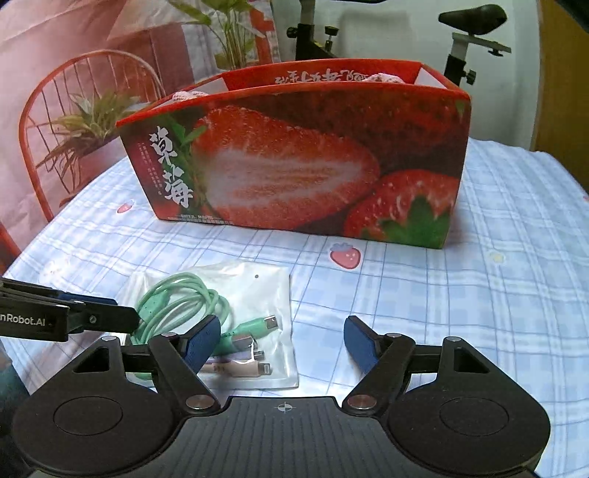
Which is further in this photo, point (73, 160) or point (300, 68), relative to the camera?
point (73, 160)

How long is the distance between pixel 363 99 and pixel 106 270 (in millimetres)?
288

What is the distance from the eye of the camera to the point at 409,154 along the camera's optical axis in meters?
0.160

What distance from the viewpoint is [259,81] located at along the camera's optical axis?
352 mm

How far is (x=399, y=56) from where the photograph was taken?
869 mm

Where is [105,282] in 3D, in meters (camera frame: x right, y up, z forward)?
(-0.183, -0.026, 0.241)

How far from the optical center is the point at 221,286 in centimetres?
20.9

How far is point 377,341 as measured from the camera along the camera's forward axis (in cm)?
10.0

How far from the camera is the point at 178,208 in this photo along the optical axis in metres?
0.279

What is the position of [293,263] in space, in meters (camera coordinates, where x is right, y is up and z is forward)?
(0.009, -0.005, 0.221)

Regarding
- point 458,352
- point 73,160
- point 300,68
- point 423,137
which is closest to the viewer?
point 458,352

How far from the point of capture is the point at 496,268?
0.574 feet

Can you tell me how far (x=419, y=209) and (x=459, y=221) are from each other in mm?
74

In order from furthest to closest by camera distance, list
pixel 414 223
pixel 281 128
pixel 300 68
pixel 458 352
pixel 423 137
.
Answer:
pixel 300 68, pixel 414 223, pixel 281 128, pixel 423 137, pixel 458 352

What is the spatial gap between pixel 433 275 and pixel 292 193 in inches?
5.07

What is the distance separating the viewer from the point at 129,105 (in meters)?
0.540

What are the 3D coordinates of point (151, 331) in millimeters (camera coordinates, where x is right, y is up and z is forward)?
(-90, -51, 170)

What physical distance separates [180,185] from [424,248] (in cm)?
23.2

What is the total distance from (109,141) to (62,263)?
0.413 m

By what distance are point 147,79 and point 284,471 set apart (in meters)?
0.797

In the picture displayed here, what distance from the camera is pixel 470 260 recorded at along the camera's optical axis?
188mm

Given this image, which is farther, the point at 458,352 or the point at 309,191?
the point at 309,191

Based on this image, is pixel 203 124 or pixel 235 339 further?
pixel 203 124
